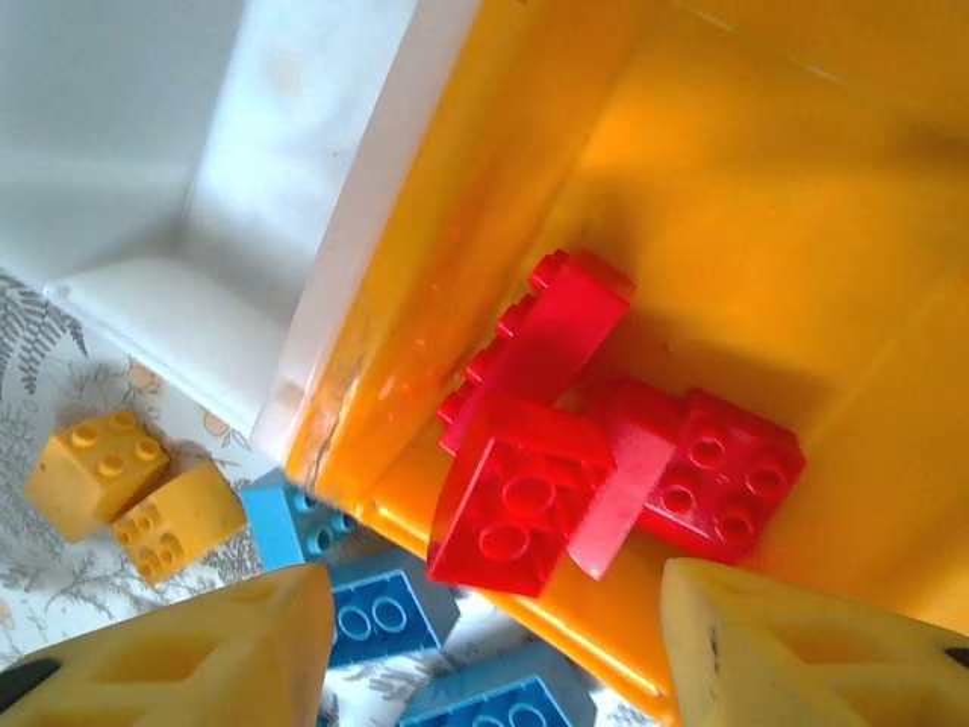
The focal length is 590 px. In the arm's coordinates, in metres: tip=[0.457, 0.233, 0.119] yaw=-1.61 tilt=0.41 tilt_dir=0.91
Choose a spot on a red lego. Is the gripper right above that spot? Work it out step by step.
Red lego: at (530, 468)
Spot straight below the gripper: (561, 478)
Offset right in the picture: about -0.006 m
Offset up in the picture: about 0.003 m
Picture right, in the arm's axes = (cos(yaw), sin(yaw)) = (cos(-1.61), sin(-1.61)) = (-0.039, -0.999)
Picture up, in the arm's axes = (-sin(yaw), cos(yaw)) = (0.999, -0.039)
Move = offset right * picture right + offset up * picture up = -0.006 * (-0.039, -0.999) + 0.003 * (0.999, -0.039) = (0.003, 0.006) m
Goal = tip + move = (0.457, 0.233) + (0.003, 0.006) = (0.460, 0.239) m
Distance to move = sqrt(0.003^2 + 0.006^2) = 0.007 m
Lined up (within 0.02 m)? 0.007 < 0.02, so yes
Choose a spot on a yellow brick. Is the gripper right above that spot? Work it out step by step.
Yellow brick: at (99, 465)
Spot straight below the gripper: (561, 478)
Offset right in the picture: about -0.189 m
Offset up in the picture: about -0.028 m, after correcting for the viewing angle (in raw pixels, the point is above the landing spot)
Picture right, in the arm's axes = (cos(yaw), sin(yaw)) = (cos(-1.61), sin(-1.61)) = (-0.039, -0.999)
Picture up, in the arm's axes = (-sin(yaw), cos(yaw)) = (0.999, -0.039)
Move = offset right * picture right + offset up * picture up = -0.189 * (-0.039, -0.999) + (-0.028) * (0.999, -0.039) = (-0.021, 0.190) m
Goal = tip + move = (0.457, 0.233) + (-0.021, 0.190) = (0.436, 0.423) m
Distance to move = sqrt((-0.021)^2 + 0.190^2) = 0.191 m
Lined up (within 0.02 m)? 0.191 >= 0.02, so no
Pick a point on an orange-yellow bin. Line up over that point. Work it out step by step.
Orange-yellow bin: at (762, 158)
Spot straight below the gripper: (561, 478)
Offset right in the picture: about 0.042 m
Offset up in the picture: about 0.074 m
Picture right, in the arm's axes = (cos(yaw), sin(yaw)) = (cos(-1.61), sin(-1.61)) = (-0.039, -0.999)
Picture up, in the arm's axes = (-sin(yaw), cos(yaw)) = (0.999, -0.039)
Move = offset right * picture right + offset up * picture up = 0.042 * (-0.039, -0.999) + 0.074 * (0.999, -0.039) = (0.072, -0.045) m
Goal = tip + move = (0.457, 0.233) + (0.072, -0.045) = (0.529, 0.188) m
Distance to move = sqrt(0.072^2 + (-0.045)^2) = 0.085 m
Lined up to begin with (within 0.02 m)? 0.085 >= 0.02, so no
